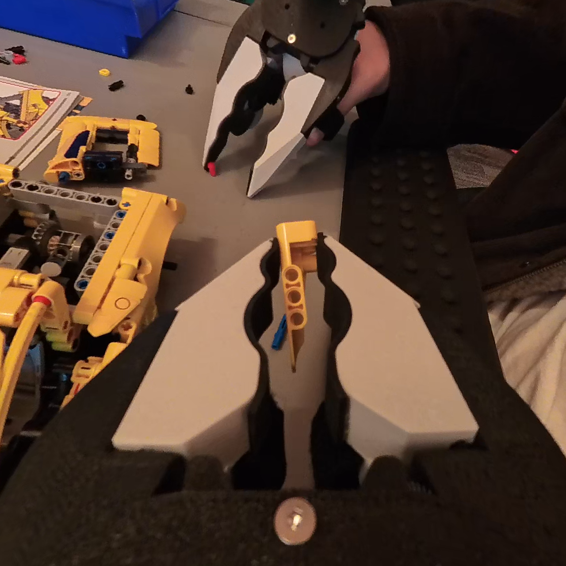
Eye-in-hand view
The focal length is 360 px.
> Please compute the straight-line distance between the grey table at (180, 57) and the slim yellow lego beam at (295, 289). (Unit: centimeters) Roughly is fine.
41
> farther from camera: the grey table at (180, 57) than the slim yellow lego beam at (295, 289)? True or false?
true
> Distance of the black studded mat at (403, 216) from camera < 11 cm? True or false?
false
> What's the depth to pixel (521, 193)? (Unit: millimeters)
247
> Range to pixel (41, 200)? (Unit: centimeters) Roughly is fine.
20
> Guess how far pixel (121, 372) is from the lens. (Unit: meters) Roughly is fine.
0.08
